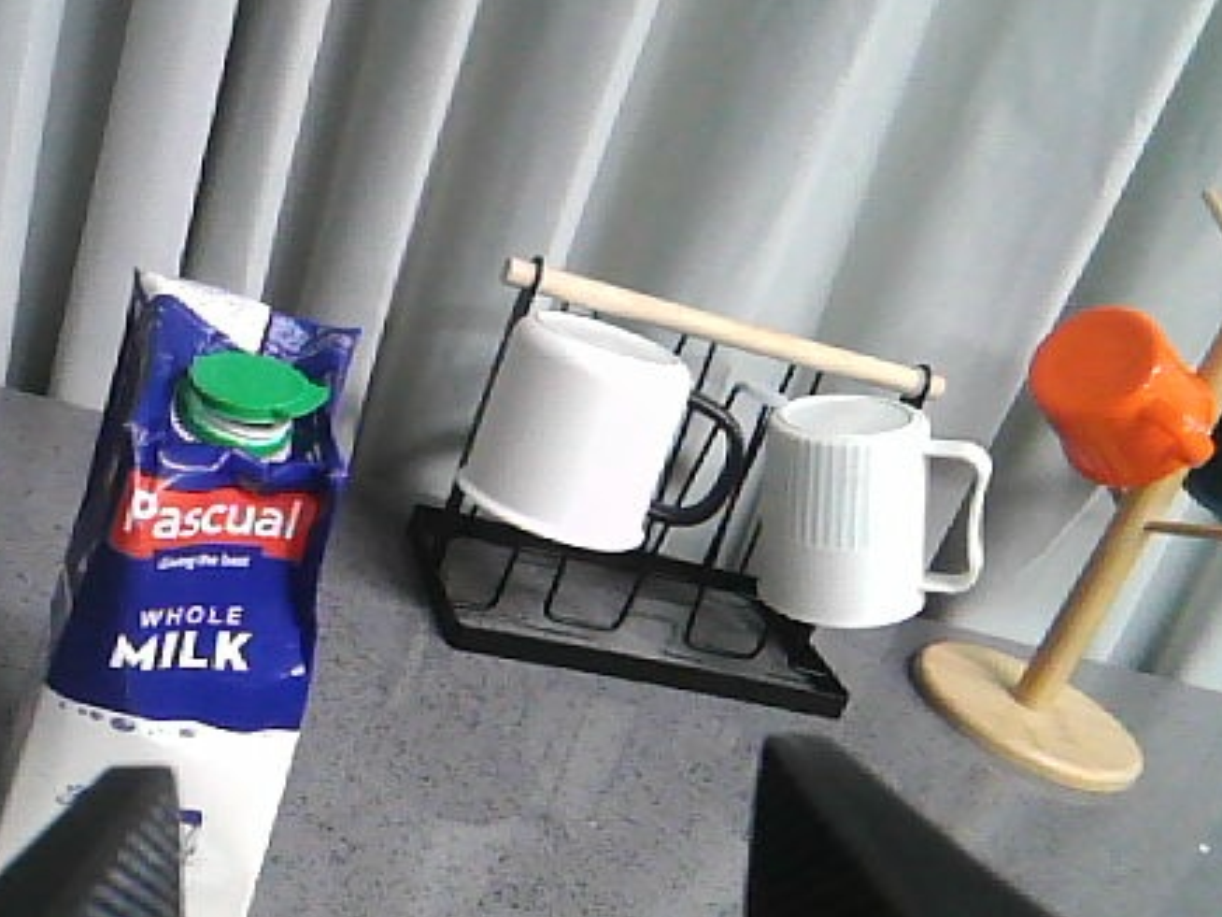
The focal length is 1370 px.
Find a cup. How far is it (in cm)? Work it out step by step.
Pixel: (845, 489)
Edge pixels: (863, 626), (882, 400)
Apparent span = sqrt((882 - 863)^2 + (626 - 400)^2) = 227 px
True span: about 11.3 cm
Depth = focal length * true span / apparent span = 1370 * 11.3 / 227 = 68.2 cm
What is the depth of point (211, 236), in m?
0.761
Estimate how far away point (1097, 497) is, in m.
0.891
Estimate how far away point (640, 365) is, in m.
0.615
